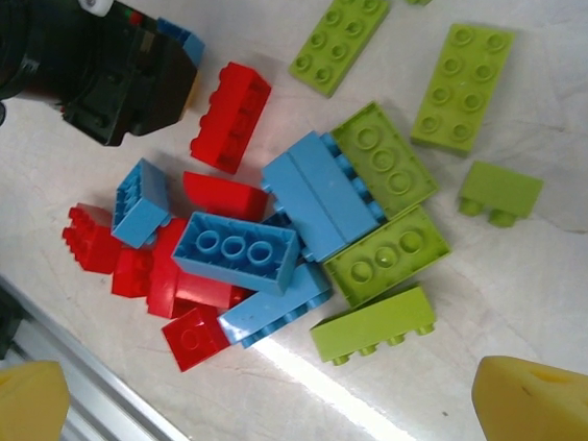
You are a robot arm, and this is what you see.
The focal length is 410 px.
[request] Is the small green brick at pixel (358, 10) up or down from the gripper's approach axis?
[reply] Up
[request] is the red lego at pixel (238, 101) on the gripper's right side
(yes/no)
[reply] No
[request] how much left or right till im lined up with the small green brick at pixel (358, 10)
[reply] 5.6 cm right
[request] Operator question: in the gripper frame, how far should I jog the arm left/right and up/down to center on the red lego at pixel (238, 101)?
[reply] 1.7 cm left, 3.0 cm up
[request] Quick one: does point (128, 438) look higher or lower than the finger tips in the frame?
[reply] Lower
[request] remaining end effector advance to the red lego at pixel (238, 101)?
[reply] About 18.7 cm
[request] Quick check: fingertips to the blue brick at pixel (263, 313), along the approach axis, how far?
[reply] About 12.0 cm
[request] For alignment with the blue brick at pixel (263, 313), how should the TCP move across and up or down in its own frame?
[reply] 0.1 cm left, 7.6 cm down
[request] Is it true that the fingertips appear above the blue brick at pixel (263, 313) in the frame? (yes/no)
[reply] No
